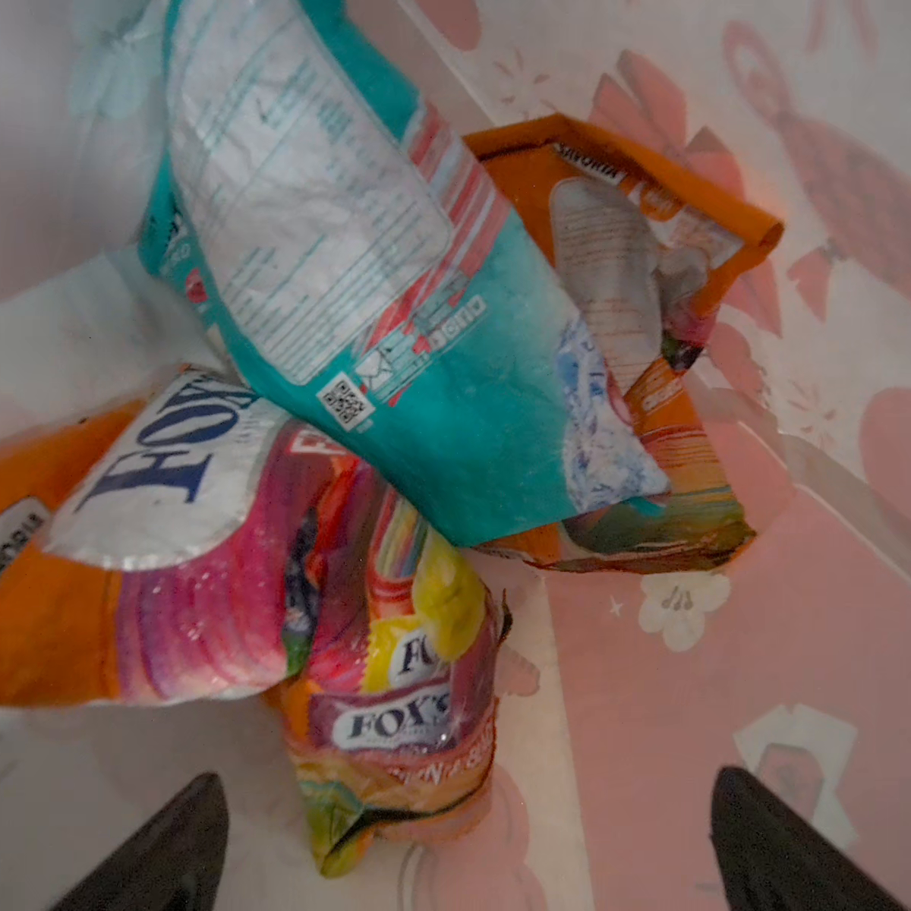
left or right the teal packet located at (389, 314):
left
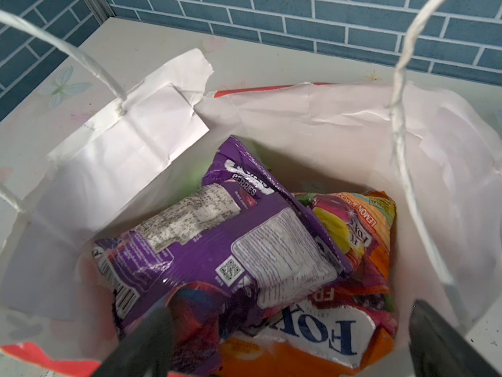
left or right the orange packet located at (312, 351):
right
